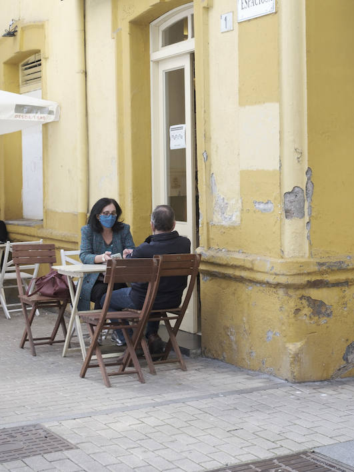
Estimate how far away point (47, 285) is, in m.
7.230
